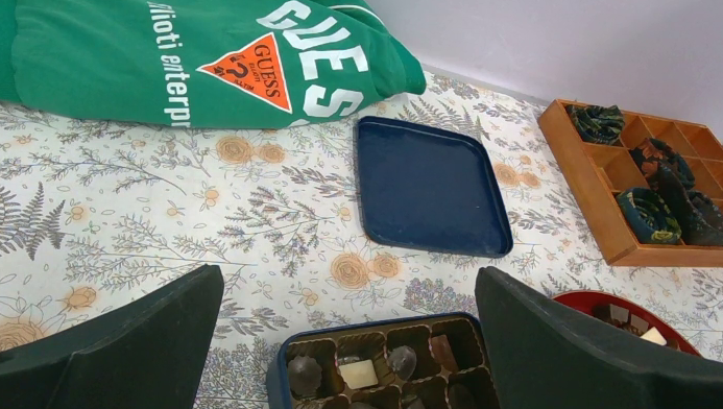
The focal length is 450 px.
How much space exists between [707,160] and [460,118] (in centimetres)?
43.6

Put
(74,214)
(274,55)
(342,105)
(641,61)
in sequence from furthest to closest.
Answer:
(641,61), (342,105), (274,55), (74,214)

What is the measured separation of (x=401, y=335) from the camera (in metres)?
0.379

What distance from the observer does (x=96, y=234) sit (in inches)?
15.06

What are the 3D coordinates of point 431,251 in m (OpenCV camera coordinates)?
(0.077, 0.053, 0.494)

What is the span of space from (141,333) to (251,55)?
0.456m

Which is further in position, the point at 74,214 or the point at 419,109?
the point at 419,109

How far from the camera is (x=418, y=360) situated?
38.8 cm

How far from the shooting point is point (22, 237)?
361 millimetres

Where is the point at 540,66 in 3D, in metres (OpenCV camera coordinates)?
(0.288, -0.222, 0.728)

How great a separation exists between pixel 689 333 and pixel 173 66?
2.235 ft

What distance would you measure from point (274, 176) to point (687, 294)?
0.564 metres

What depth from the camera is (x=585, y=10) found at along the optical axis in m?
0.654

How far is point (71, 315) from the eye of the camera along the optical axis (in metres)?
0.339

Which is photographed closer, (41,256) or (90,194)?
(41,256)

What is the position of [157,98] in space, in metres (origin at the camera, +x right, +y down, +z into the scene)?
(-0.203, -0.105, 0.443)

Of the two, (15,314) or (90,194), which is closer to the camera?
(15,314)

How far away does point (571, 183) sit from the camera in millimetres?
647

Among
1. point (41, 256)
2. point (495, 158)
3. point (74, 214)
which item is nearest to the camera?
point (41, 256)

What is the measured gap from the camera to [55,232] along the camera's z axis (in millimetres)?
372

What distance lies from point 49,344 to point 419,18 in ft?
2.171

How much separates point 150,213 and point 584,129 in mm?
582

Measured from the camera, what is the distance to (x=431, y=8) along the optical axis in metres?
0.646
